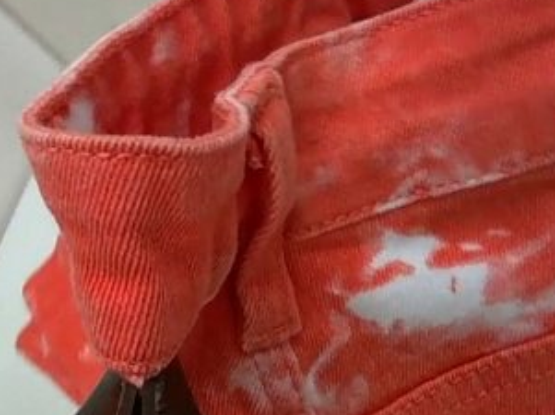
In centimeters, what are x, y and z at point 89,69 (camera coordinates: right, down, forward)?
(-3.3, -2.4, 12.7)

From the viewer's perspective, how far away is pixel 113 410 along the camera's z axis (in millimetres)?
104

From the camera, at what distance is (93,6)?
0.898 metres

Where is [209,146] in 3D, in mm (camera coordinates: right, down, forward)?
(-10, -8, 104)

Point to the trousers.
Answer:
[465,194]

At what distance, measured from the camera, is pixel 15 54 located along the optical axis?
3.003 ft

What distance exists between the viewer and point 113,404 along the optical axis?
0.349 feet

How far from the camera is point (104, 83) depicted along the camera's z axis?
0.130m

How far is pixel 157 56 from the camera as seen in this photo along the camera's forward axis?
14.0 cm

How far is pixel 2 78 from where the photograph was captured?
2.960 feet

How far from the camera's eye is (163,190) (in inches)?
4.00
